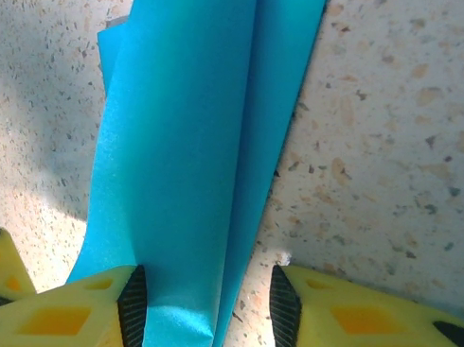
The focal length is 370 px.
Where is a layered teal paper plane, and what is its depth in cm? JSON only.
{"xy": [205, 64], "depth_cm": 8.1}
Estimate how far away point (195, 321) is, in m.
0.10
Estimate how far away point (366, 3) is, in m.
0.07
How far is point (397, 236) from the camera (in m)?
0.07
